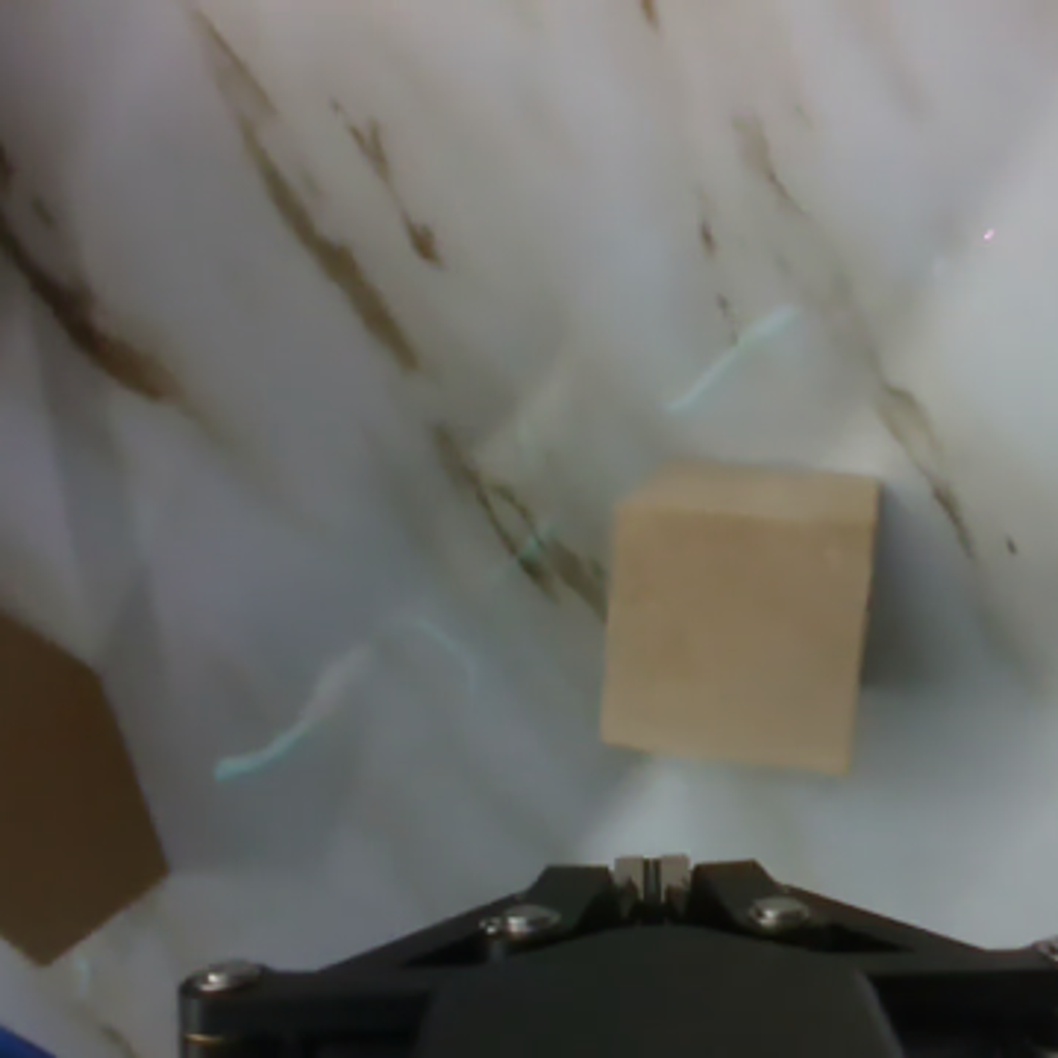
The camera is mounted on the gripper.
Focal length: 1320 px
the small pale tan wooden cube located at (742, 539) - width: 6cm
